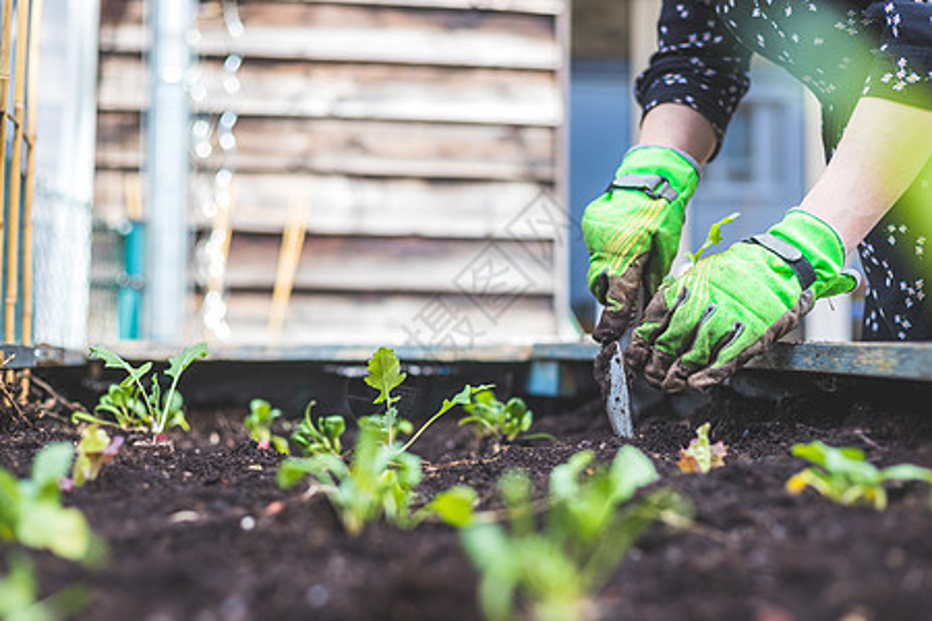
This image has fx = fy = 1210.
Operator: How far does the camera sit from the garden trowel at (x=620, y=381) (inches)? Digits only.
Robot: 43.8
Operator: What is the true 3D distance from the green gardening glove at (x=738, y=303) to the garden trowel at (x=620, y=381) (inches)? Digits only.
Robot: 7.1
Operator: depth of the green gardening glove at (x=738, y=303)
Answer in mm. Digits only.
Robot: 965
